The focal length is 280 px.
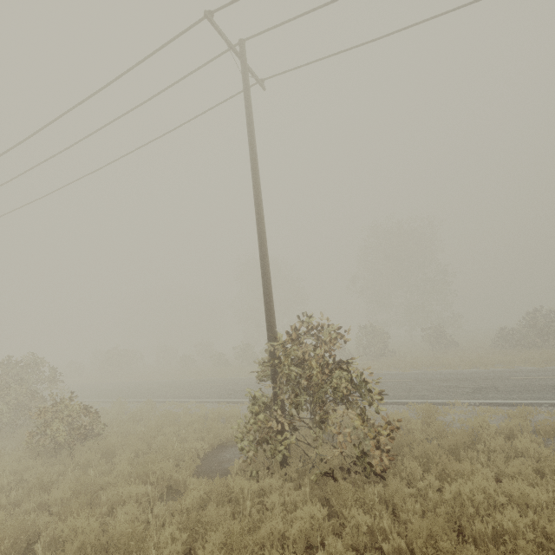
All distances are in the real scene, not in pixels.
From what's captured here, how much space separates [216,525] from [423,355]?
2545cm

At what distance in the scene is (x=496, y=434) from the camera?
7516mm

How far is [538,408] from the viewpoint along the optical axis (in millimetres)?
9023

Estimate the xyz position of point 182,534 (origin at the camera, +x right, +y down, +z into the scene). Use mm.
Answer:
(-1552, 4202, 4535)

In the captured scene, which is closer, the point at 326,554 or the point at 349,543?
the point at 326,554

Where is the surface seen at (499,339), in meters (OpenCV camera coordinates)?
(18.96, 5.29, 23.66)

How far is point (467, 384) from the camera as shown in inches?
484

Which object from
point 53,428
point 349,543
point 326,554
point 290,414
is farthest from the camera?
point 53,428

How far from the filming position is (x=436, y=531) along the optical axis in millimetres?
3797

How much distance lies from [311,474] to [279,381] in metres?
1.97

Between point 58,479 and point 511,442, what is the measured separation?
1171 cm

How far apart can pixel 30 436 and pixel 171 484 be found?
4923mm

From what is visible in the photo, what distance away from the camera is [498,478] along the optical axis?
19.3 ft

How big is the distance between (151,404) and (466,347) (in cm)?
2752

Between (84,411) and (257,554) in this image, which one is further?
(84,411)

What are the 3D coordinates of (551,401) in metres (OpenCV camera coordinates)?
(9.20, 4.18, 9.33)

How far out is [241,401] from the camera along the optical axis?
45.5ft

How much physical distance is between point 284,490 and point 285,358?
8.55ft

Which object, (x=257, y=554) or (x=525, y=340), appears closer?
(x=257, y=554)

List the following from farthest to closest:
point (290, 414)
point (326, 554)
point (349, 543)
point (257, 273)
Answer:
point (257, 273) → point (290, 414) → point (349, 543) → point (326, 554)
